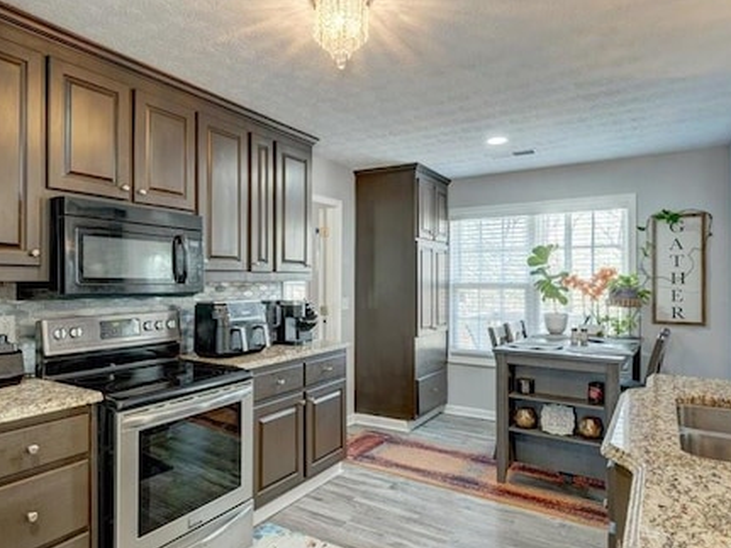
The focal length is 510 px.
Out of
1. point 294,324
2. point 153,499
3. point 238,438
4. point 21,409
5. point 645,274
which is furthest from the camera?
point 645,274

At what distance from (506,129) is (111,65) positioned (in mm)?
2571

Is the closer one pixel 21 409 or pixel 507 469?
pixel 21 409

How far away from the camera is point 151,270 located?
98.0 inches

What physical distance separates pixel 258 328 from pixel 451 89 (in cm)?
177

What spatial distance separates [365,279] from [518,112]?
211 centimetres

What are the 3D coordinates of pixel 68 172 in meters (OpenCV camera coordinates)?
(-1.31, -0.45, 2.16)

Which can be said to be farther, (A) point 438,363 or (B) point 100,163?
(A) point 438,363

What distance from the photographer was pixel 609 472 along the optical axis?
166cm

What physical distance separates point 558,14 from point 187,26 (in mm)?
1514

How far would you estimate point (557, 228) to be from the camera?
498 cm

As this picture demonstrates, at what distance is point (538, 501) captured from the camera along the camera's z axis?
3.24 metres

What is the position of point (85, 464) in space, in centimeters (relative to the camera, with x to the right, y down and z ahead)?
(-106, 72, 182)

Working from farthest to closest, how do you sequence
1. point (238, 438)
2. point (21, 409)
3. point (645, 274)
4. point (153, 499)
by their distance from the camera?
point (645, 274) → point (238, 438) → point (153, 499) → point (21, 409)

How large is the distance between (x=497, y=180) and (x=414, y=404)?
92.3 inches

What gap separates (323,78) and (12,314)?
1901mm

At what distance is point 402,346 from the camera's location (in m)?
4.69

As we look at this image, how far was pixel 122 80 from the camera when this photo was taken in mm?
2410

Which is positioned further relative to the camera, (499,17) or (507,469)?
(507,469)

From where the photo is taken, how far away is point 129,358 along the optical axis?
256 centimetres

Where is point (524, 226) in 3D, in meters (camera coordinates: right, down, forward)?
(1.52, -0.45, 5.12)

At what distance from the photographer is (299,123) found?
3437 mm

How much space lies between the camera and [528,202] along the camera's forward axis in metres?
5.08
